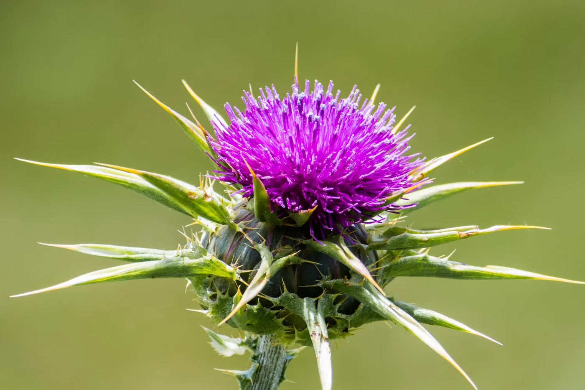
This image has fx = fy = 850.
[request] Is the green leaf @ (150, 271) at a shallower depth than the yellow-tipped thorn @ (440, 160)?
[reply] yes
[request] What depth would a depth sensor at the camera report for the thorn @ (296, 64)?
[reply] 18.4 centimetres
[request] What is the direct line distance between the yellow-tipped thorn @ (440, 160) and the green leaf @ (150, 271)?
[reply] 6.7 centimetres
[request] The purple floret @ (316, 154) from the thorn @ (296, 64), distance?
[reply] 3.1 centimetres
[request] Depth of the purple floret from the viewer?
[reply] 16.1 centimetres
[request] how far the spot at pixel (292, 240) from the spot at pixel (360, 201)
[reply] 1.5 centimetres
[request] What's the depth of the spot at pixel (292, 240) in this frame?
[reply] 16.4 centimetres
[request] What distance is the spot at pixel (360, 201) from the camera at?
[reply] 16.2 centimetres
